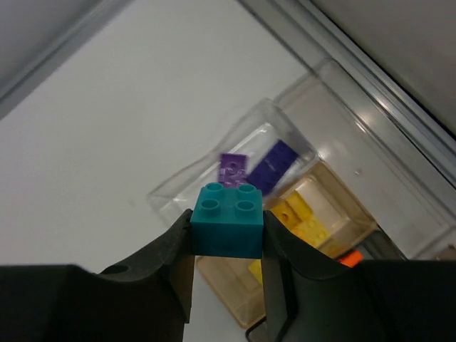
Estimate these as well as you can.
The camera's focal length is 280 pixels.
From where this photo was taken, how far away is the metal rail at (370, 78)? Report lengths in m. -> I'd say 0.347 meters.
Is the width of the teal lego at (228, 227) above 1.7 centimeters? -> yes
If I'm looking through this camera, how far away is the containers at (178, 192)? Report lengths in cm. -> Looks like 34.5 centimeters.
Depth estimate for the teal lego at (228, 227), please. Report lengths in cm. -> Maybe 12.3 centimeters.
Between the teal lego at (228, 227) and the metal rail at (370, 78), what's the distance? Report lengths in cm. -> Close to 31.7 centimeters.
